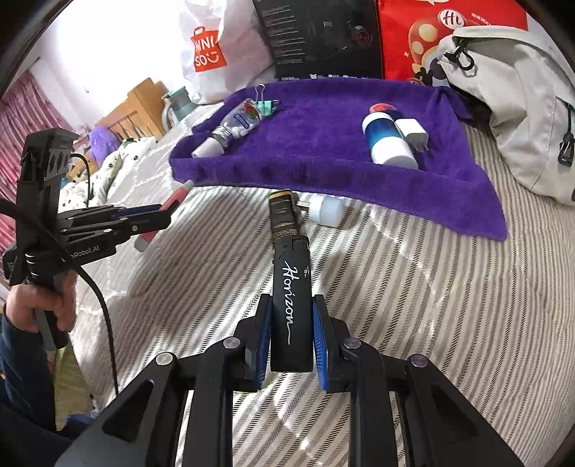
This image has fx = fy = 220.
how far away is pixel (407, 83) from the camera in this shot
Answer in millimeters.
213 millimeters or so.
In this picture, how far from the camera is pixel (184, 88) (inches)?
Roughly 16.9 inches.
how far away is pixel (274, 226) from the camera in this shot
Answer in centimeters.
17.1 centimeters.
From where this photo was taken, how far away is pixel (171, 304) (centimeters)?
About 17.2 centimeters from the camera.
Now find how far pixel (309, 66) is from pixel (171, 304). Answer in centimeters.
Around 42.0 centimeters, point to point.
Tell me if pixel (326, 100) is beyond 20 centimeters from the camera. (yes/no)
yes
